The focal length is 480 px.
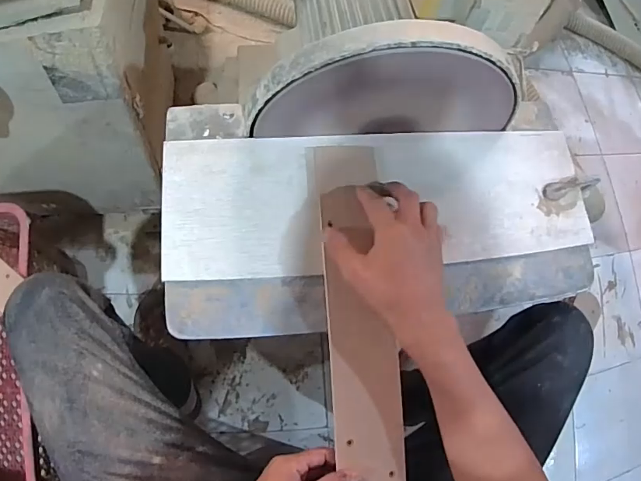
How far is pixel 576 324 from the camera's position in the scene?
20.16 inches

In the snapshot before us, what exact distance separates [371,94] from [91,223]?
0.79m

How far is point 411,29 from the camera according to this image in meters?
0.38

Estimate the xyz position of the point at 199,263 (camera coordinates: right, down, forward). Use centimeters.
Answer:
(-11.8, 2.4, 46.0)

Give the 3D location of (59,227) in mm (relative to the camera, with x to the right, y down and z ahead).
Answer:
(-598, -17, 989)

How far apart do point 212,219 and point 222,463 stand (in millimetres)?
264

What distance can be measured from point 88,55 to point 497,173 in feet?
1.71

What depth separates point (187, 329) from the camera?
449 mm

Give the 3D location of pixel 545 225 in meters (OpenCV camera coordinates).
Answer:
(0.268, -0.011, 0.526)

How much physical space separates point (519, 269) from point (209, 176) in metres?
0.36

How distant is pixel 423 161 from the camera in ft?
1.71

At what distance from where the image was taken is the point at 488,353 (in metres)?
0.56

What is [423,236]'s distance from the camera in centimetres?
44.0

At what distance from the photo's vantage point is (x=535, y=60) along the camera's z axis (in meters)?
1.31

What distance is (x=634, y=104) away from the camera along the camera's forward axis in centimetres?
128.6

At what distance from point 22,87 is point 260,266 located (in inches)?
16.76

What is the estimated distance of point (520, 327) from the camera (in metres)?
0.56
